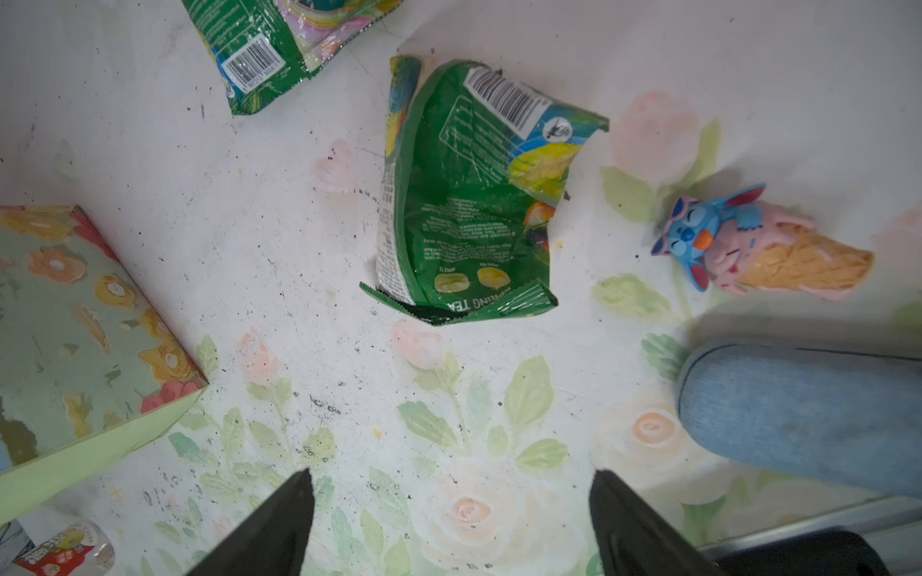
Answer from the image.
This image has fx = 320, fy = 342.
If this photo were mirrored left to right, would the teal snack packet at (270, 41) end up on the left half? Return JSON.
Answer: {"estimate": "no"}
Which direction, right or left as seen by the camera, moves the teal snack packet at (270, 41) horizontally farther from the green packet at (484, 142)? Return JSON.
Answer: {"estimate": "left"}
